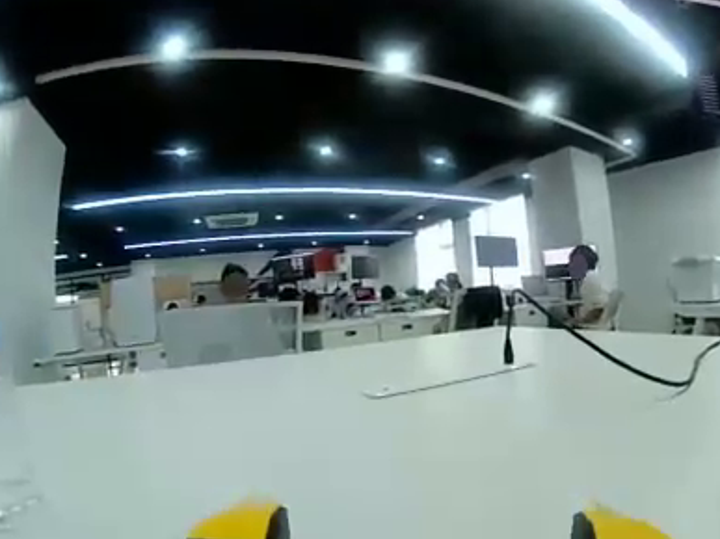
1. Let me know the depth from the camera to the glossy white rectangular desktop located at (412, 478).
249 mm
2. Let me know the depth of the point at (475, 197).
5997 mm
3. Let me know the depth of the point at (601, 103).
3204 mm
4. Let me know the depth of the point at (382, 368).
704 mm
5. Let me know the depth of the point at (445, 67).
3006 mm
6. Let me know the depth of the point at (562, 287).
3621 mm
